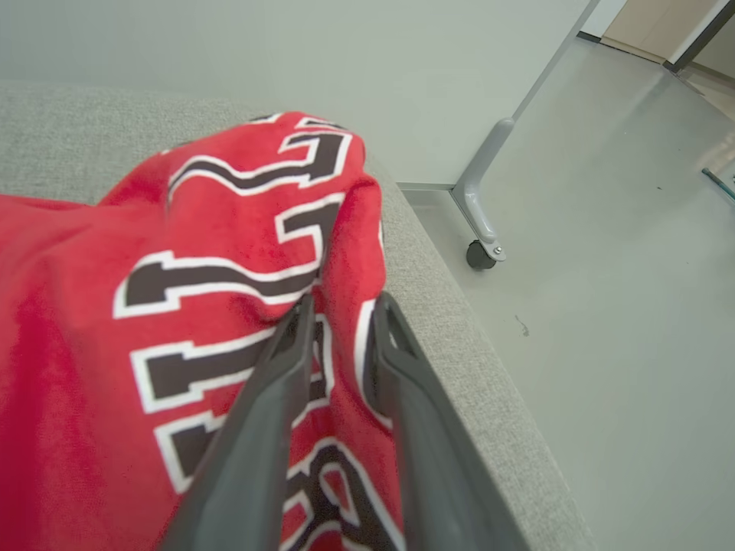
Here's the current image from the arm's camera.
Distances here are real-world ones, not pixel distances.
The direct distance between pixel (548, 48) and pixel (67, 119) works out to 70.6 cm.
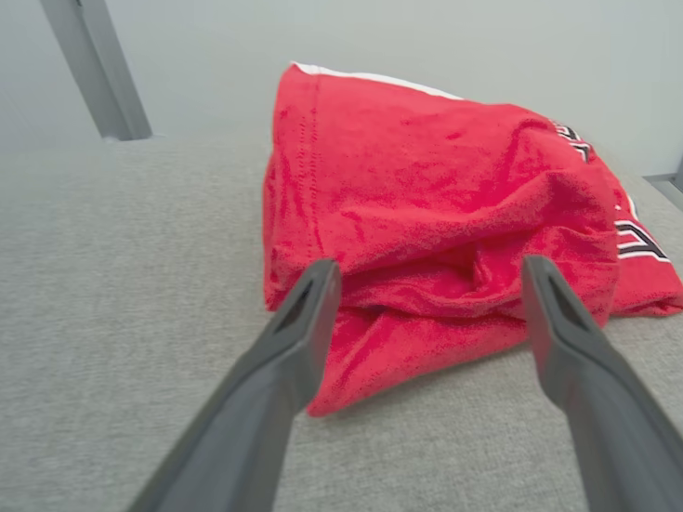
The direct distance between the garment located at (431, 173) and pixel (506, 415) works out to 10.7 cm.
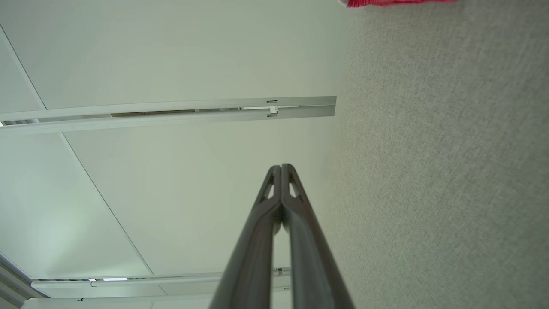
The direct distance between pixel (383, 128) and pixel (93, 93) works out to 86.3 cm.
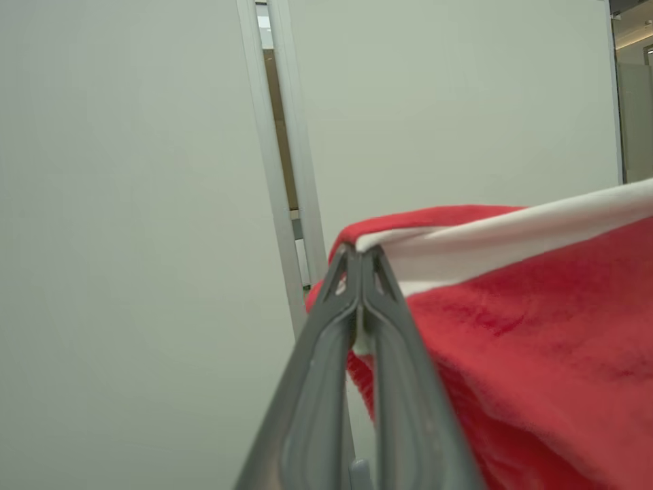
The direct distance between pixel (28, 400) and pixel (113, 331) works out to 15.1 cm.
